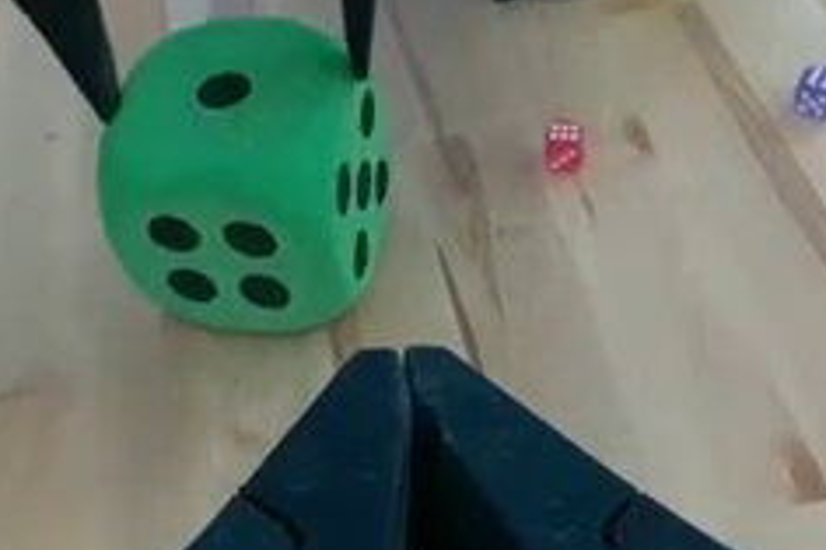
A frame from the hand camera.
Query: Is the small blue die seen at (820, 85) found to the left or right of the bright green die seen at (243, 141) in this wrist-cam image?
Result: right
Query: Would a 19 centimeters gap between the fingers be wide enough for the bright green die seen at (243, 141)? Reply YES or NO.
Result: YES.
